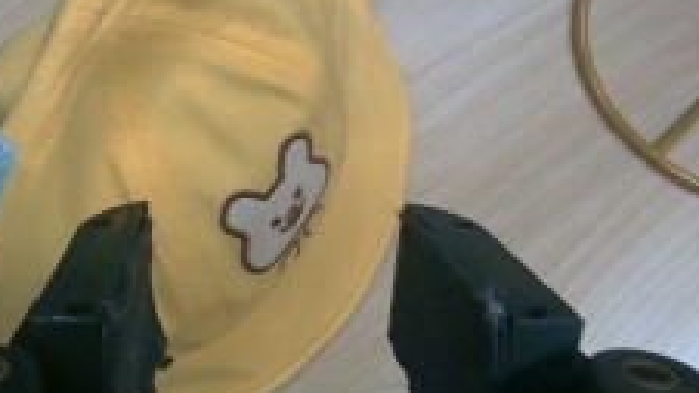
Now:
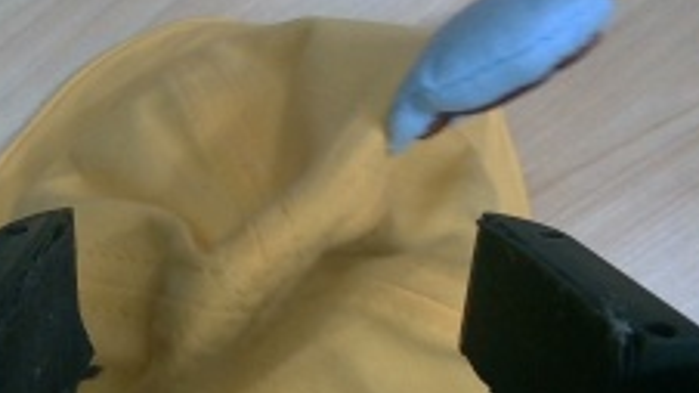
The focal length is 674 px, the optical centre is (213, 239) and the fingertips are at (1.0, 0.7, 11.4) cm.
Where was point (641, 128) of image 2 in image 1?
[495, 24]
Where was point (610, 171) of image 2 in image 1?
[472, 58]
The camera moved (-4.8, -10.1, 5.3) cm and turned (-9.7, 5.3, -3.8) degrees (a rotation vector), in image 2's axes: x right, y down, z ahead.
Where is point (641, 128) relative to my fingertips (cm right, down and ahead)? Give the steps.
Match in image 1: (495, 24)
Lens distortion: small
With the camera's turn undone = (495, 24) rotated by (9.7, -5.3, 3.8) degrees = (458, -81)
Parallax in y = -81 − 128 = -209 px
Pixels from centre = -81 − 239 = -320 px
Depth = (focal length × move down − pixels from centre × move ahead) ÷ parallax = (674 × (-10.1) − (-320) × 5.3) ÷ (-209) = (-6807.4 − (-1696)) ÷ (-209) = -5111.4 ÷ (-209) = 24.5 cm
Right of the camera ≈ 15.8 cm
Down from the camera ≈ -4.1 cm
From the fingertips = (right, down, depth) − fingertips = (15.8, -4.1, 24.5) − (1.0, 0.7, 11.4) = (14.8, -4.8, 13.1) cm
Between the fingers? no
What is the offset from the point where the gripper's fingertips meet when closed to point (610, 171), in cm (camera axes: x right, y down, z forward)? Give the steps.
Match in image 1: (472, 58)
Lens distortion: small
With the camera's turn undone = (472, 58) rotated by (9.7, -5.3, 3.8) degrees = (431, -47)
Parallax in y = -47 − 171 = -218 px
Pixels from centre = -47 − 239 = -286 px
Depth = (focal length × move down − pixels from centre × move ahead) ÷ parallax = (674 × (-10.1) − (-286) × 5.3) ÷ (-218) = (-6807.4 − (-1515.8)) ÷ (-218) = -5291.6 ÷ (-218) = 24.3 cm
Right of the camera ≈ 14.5 cm
Down from the camera ≈ -2.5 cm
From the fingertips = (right, down, depth) − fingertips = (14.5, -2.5, 24.3) − (1.0, 0.7, 11.4) = (13.5, -3.2, 12.9) cm
Between the fingers? no
